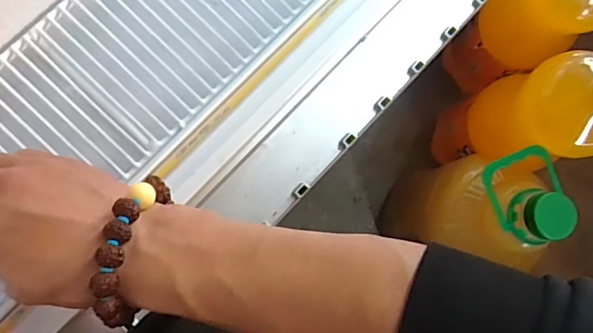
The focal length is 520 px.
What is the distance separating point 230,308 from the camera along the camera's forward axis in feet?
0.847

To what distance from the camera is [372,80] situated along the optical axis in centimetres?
49.9

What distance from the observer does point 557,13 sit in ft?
1.652

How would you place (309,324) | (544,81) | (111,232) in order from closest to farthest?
(309,324)
(111,232)
(544,81)

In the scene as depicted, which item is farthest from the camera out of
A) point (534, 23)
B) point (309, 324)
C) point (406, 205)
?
point (406, 205)

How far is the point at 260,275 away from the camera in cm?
25.8

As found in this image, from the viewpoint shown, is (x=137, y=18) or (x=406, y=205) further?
(x=406, y=205)

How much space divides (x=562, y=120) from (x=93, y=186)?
395mm

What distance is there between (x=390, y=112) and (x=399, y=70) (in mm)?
203

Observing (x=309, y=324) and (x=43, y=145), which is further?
(x=43, y=145)

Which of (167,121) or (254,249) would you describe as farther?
(167,121)

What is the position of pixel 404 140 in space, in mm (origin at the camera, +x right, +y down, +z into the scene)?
(150, -37, 726)

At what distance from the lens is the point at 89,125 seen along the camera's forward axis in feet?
1.239

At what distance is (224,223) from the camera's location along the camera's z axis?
28.4 cm

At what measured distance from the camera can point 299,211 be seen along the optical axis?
693 millimetres

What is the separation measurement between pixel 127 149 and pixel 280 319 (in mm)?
189

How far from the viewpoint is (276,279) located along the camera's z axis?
255 mm

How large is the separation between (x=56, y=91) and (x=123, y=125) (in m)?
0.054

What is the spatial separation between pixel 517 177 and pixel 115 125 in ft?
1.219

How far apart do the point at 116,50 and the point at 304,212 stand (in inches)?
14.56

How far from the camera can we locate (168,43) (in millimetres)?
391

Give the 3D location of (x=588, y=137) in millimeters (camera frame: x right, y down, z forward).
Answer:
(261, -26, 466)

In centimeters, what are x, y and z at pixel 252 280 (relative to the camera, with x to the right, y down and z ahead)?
(-2.2, 5.7, 25.8)
